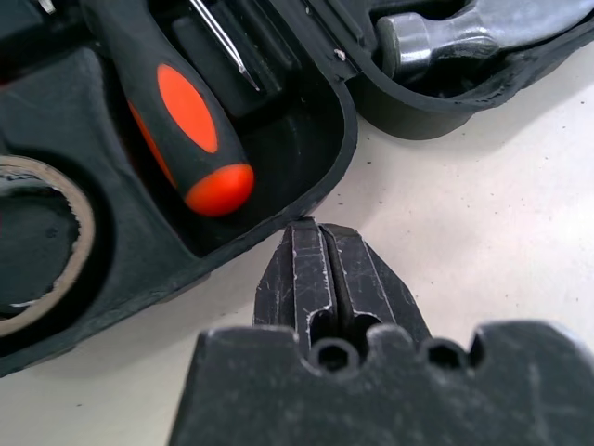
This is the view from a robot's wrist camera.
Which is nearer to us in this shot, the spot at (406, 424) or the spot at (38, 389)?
the spot at (406, 424)

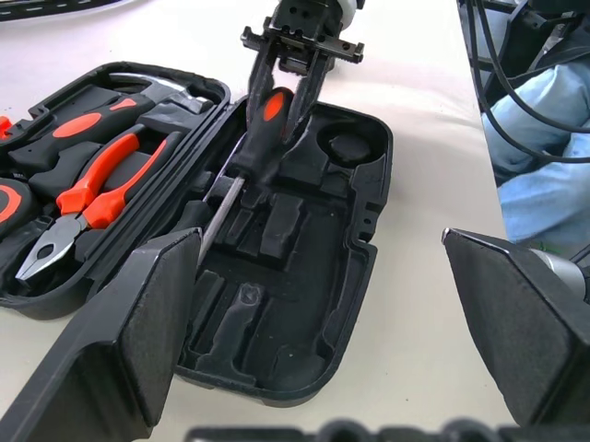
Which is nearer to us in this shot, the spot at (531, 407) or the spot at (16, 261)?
the spot at (531, 407)

